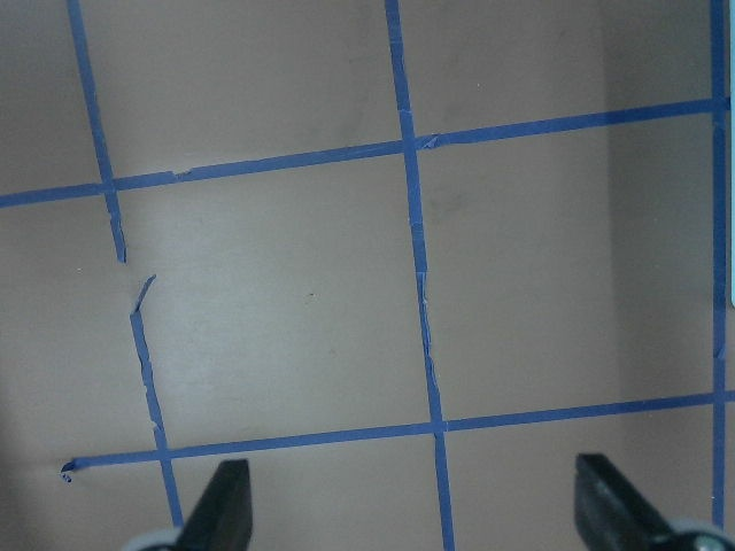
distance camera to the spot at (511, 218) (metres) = 0.425
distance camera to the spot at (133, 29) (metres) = 0.404
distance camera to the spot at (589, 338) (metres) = 0.444
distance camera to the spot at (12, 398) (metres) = 0.471
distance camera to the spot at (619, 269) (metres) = 0.431
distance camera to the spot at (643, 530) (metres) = 0.110
